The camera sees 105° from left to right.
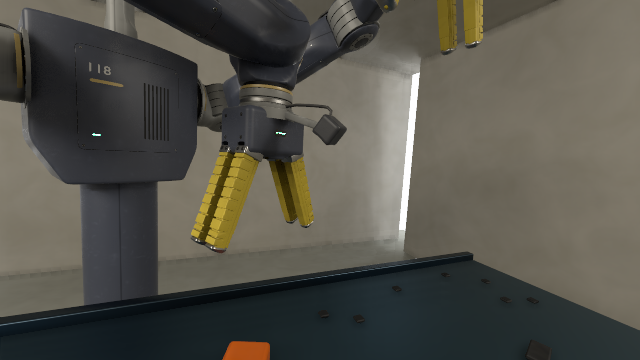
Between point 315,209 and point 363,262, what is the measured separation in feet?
2.79

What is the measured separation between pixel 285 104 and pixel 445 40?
0.23m

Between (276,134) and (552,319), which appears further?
(552,319)

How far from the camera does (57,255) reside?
2.21m

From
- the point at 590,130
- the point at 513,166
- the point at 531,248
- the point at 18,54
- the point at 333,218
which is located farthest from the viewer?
the point at 333,218

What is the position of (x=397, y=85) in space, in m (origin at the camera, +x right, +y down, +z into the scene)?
(1.060, -1.293, 3.412)

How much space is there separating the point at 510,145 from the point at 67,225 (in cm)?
387.4

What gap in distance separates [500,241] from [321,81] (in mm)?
2435

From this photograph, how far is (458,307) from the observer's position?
1.756 feet

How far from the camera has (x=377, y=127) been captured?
132.30 inches

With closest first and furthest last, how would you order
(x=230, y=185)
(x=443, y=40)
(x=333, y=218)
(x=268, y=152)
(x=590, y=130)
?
(x=230, y=185) → (x=268, y=152) → (x=443, y=40) → (x=590, y=130) → (x=333, y=218)

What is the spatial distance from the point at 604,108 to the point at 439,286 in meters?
1.89

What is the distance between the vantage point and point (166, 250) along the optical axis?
253.9 centimetres

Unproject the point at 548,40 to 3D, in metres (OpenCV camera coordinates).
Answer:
(1.674, -1.022, 1.827)

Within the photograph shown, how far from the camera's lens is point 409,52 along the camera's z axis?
2.77 meters

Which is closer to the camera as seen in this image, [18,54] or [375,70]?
[18,54]

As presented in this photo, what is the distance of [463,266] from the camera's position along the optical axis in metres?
0.75

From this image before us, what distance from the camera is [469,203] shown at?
7.782 feet

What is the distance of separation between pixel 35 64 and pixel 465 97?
9.269 feet

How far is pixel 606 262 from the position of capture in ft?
5.06

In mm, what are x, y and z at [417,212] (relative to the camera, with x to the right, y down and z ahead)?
(1163, 388, 2974)

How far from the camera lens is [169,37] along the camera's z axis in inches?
92.69

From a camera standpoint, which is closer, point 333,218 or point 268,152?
point 268,152
